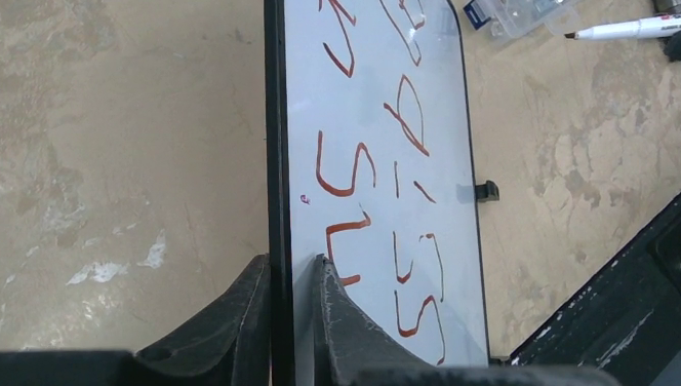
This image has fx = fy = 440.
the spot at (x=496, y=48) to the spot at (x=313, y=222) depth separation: 30.6 centimetres
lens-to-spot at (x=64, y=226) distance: 30.4 centimetres
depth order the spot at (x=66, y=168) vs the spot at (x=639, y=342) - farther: the spot at (x=639, y=342)
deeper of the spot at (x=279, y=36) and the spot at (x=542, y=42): the spot at (x=542, y=42)
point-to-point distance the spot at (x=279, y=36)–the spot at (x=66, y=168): 25.0 centimetres
